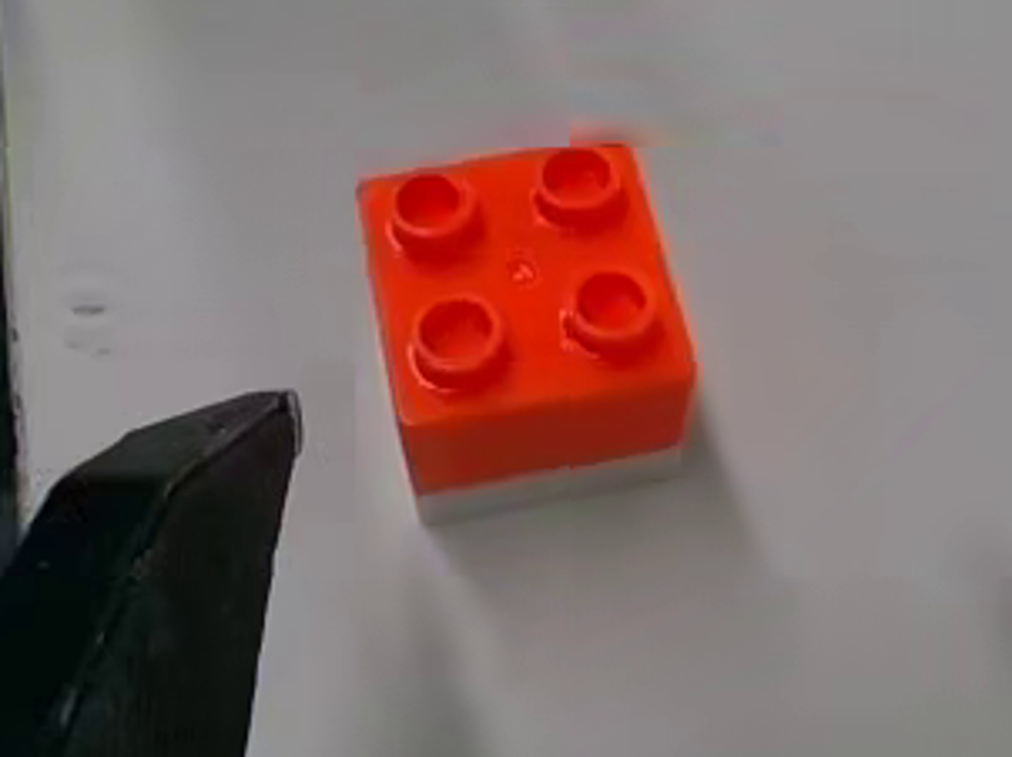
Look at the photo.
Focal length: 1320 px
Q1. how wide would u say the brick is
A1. Something like 3.0 cm.

